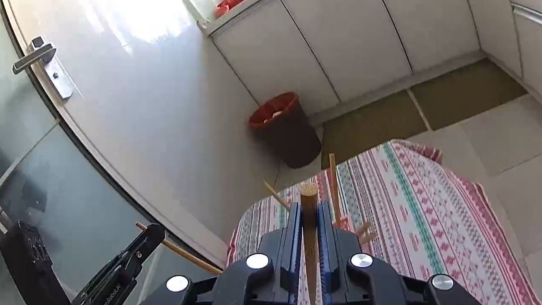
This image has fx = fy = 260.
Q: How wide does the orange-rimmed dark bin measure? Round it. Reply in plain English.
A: Just about 23 centimetres.
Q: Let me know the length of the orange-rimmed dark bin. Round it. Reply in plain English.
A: It comes to about 36 centimetres.
